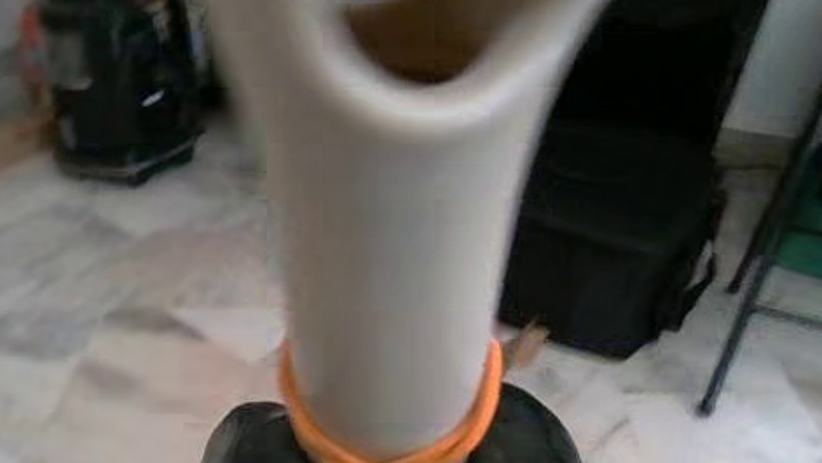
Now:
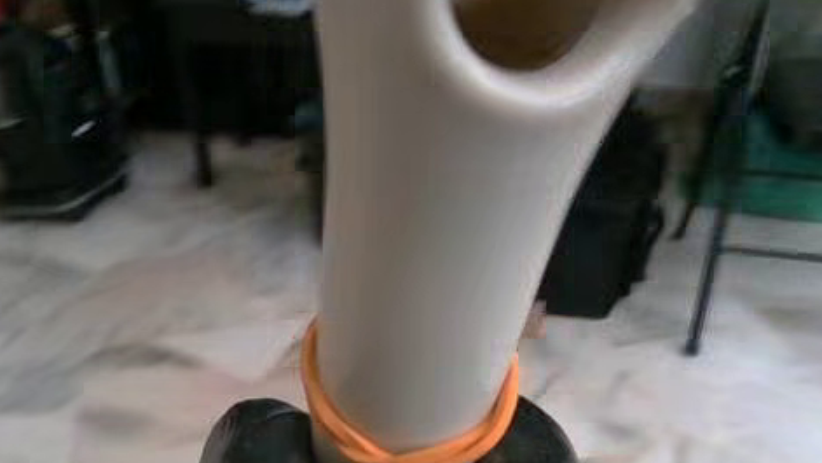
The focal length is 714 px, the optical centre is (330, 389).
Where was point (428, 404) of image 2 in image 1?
moved
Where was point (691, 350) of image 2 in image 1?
[704, 409]
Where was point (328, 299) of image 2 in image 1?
moved
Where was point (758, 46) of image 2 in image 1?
out of view
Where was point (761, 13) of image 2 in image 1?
out of view
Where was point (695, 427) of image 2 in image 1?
out of view
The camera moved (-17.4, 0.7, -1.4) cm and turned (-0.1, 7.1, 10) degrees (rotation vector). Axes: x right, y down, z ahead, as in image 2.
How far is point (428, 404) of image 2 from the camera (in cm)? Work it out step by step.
Same point in image 1: it moved, so can't triangulate
Estimated depth ≈ 7.1 cm
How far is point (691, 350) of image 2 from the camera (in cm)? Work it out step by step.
Same point in image 1: (704, 409)
Lens distortion: small
Corrected for the turn = (704, 409) rotated by (0.1, -7.1, -10) degrees = (596, 352)
Shift in x = 596 − 691 = -95 px
Pixels from centre = 596 − 330 = 266 px
Depth = (focal length × move right − pixels from centre × move ahead) ÷ shift = (714 × (-17.4) − 266 × (-1.4)) ÷ (-95) = (-12423.6 − (-372.4)) ÷ (-95) = -12051.2 ÷ (-95) = 126.9 cm
